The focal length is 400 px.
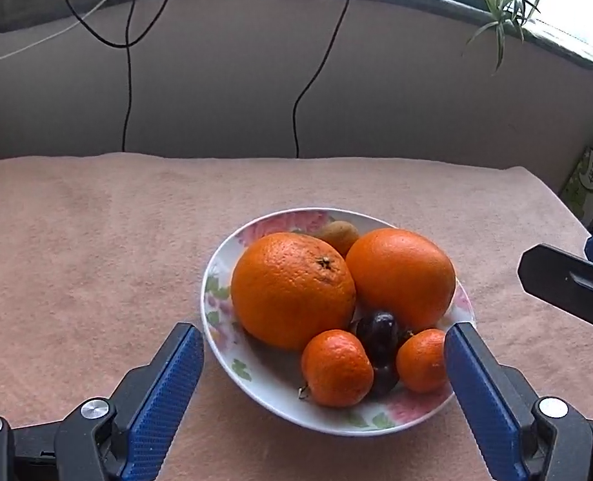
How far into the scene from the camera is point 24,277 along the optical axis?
0.803 ft

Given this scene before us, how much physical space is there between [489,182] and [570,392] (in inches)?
11.68

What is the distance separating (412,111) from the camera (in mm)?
567

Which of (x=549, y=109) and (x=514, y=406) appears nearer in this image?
(x=514, y=406)

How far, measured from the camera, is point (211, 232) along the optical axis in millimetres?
314

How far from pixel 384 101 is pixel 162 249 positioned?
0.401m

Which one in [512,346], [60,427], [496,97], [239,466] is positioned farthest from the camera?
[496,97]

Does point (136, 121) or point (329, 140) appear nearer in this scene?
point (136, 121)

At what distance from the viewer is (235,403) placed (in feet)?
0.697

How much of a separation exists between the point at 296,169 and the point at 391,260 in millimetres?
201

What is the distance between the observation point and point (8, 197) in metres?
0.298

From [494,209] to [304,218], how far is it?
0.247 meters

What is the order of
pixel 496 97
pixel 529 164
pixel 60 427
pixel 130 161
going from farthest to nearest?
pixel 529 164
pixel 496 97
pixel 130 161
pixel 60 427

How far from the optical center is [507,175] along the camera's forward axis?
48.5 centimetres

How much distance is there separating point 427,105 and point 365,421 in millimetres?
510

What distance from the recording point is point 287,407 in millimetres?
190

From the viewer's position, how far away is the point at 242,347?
220 mm

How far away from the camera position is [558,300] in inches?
4.48

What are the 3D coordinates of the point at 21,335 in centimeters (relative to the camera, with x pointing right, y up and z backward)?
(-18.4, -6.5, -21.2)

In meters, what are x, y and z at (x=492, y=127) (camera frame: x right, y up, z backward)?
(0.349, 0.200, -0.626)

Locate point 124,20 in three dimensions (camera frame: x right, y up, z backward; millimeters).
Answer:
(-212, 259, -391)

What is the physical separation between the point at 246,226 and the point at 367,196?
154 mm

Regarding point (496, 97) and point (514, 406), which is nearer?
point (514, 406)
